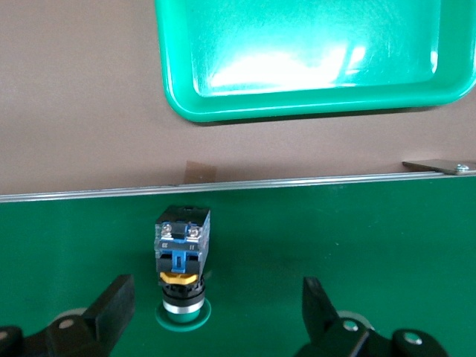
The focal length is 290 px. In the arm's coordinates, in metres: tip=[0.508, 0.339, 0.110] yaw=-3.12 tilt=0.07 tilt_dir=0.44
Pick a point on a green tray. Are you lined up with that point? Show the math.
Green tray: at (242, 59)
Where the gripper would land: (228, 252)
Gap right in the image ≈ 0.008 m
Gap up in the image ≈ 0.152 m
Image right, in the arm's axes = (cos(yaw), sin(yaw)) = (cos(-3.12), sin(-3.12)) = (-1.000, -0.022)
Image up, in the arm's axes = (-sin(yaw), cos(yaw)) = (0.022, -1.000)
Move = gap right × image right + gap up × image up = 0.008 × (-1.000, -0.022) + 0.152 × (0.022, -1.000) = (-0.005, -0.152) m
New position = tip + move = (0.508, 0.339) + (-0.005, -0.152) = (0.503, 0.187) m
Length of the move = √((-0.005)² + (-0.152)²) = 0.152 m
Lined up (within 0.02 m)? 0.152 ≥ 0.02, so no
